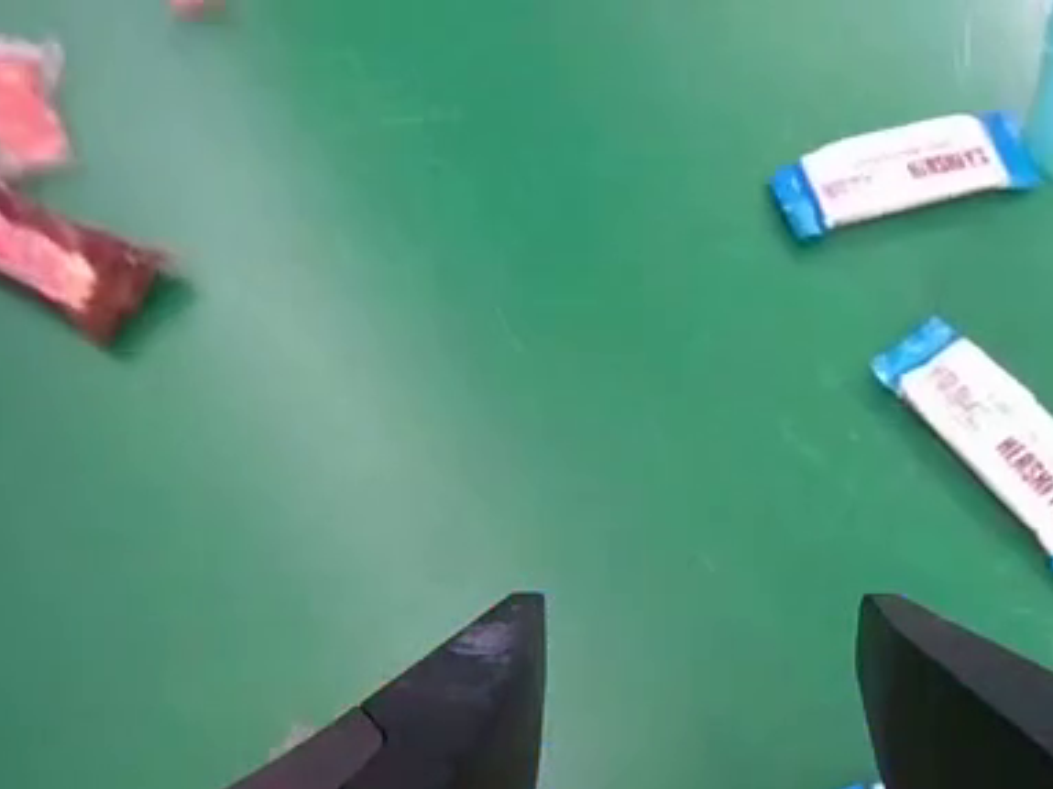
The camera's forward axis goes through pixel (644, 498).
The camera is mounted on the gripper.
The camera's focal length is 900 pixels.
position of the packet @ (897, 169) wrt camera, x right, y up, z backward, units metres?
(0.094, 0.119, -0.326)
Tell me the coordinates of the wrinkled red-brown Payday bar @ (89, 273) in the camera's frame of reference, where the axes are x right, y up, z backward, in metres.
(-0.195, 0.078, -0.314)
